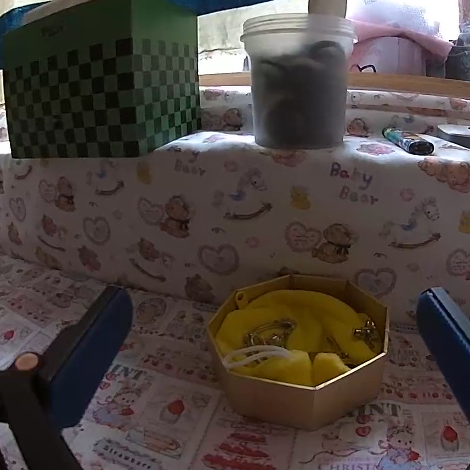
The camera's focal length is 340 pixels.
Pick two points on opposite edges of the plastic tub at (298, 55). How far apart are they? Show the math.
Actual size ≈ 7.5 cm
Edges: (251, 81), (346, 81)
Size in the image = 346 - 251 = 95 px
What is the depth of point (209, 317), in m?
0.271
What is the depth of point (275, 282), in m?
0.263
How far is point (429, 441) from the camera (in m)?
0.142
